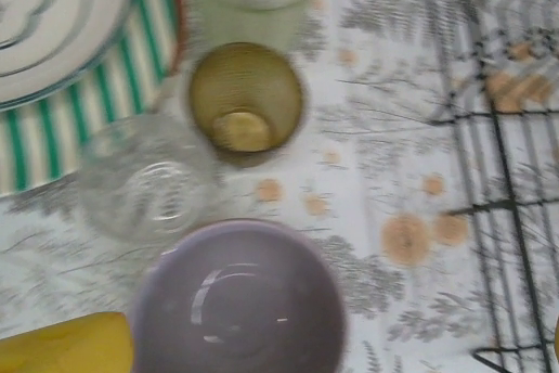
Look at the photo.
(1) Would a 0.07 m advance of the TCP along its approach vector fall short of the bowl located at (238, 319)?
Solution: Yep.
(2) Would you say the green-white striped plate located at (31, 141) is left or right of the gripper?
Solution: Left.
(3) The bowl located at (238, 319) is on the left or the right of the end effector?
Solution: Left.
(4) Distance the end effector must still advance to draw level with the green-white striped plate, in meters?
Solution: 0.187 m.
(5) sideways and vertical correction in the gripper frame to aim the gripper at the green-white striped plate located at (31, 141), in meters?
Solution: 0.201 m left, 0.029 m down.
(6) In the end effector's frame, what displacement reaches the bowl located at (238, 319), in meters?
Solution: 0.061 m left, 0.125 m down, 0.128 m forward.
